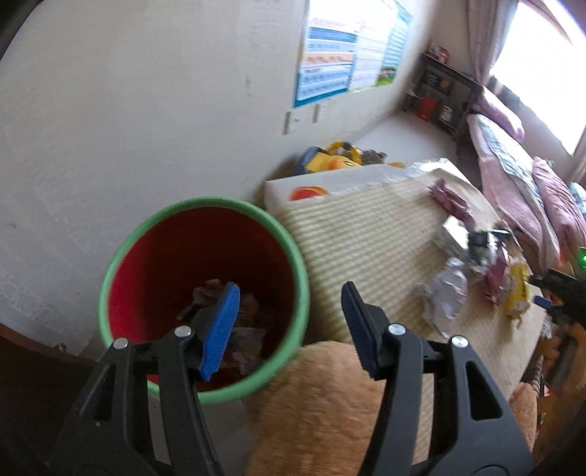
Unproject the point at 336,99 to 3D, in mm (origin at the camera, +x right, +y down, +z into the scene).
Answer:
(193, -559, 834)

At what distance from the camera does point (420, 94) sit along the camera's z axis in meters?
1.82

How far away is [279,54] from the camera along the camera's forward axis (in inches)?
17.93

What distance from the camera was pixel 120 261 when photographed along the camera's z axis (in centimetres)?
22.2

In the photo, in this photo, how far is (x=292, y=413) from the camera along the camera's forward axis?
0.13 meters

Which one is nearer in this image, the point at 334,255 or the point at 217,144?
the point at 334,255

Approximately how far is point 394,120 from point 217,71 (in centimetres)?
186.0

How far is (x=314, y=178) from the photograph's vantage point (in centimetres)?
37.1

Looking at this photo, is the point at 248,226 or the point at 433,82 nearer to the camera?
the point at 248,226

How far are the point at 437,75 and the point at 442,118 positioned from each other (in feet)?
1.67

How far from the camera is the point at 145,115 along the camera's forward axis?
0.31 meters

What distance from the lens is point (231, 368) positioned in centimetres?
33.4

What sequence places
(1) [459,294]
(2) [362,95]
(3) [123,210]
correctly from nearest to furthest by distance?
(1) [459,294] → (3) [123,210] → (2) [362,95]

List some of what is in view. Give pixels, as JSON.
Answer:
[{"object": "window", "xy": [541, 66]}]

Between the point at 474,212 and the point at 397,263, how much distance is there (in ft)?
0.99

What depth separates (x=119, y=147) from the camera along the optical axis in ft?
0.98

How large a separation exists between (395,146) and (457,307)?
1.50 metres

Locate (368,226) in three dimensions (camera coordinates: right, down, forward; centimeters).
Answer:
(11.5, -0.6, 32.4)
